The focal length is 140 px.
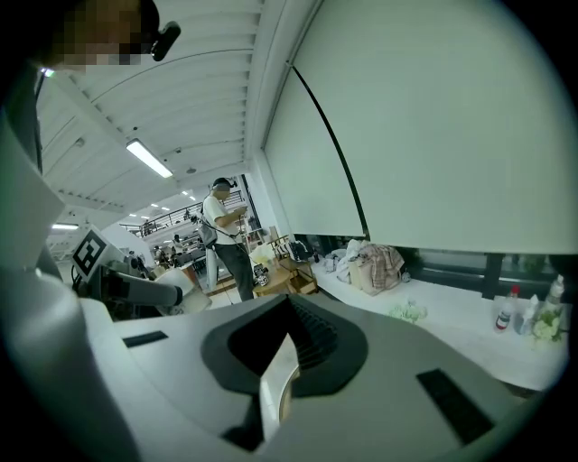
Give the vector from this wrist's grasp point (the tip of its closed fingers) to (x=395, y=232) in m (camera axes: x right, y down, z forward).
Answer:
(0.697, -0.020, 0.651)

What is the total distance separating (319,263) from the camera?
5.695 ft

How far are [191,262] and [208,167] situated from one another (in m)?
2.928

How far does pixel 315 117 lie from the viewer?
3.329ft

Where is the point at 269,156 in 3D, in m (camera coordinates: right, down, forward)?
(-0.379, -1.355, 2.413)

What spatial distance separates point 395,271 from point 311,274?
1.240 meters

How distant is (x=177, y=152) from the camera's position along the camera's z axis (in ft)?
6.343

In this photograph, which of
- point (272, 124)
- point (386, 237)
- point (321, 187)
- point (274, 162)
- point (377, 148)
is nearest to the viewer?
point (377, 148)

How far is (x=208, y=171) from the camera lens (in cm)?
314.0

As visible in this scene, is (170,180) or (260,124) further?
(170,180)

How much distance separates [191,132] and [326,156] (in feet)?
7.323

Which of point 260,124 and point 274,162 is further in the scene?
point 274,162

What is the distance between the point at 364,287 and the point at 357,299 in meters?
0.234

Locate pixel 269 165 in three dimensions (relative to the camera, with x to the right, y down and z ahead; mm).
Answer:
(-402, -1252, 2597)

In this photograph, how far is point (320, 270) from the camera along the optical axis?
5.207 ft

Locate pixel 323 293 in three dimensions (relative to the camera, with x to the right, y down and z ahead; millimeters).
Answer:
(464, 899, 1700)

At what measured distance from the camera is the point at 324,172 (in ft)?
3.978

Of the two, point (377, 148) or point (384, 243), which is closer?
point (377, 148)

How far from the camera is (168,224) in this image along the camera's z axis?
3.994 m

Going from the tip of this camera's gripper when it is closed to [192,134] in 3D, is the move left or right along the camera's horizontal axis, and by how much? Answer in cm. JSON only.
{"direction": "left", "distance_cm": 163.0}

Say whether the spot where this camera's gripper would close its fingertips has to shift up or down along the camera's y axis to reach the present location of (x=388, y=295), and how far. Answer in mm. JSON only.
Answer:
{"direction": "down", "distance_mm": 413}

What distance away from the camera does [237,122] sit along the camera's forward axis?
1.940m

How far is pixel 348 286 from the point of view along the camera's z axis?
107.9 centimetres

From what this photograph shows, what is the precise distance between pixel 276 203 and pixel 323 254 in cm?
137.5

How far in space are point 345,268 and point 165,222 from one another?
579.6 centimetres

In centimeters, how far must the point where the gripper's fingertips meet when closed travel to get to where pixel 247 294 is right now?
163.1

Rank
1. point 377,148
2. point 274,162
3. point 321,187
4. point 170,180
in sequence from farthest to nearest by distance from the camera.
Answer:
point 170,180
point 274,162
point 321,187
point 377,148
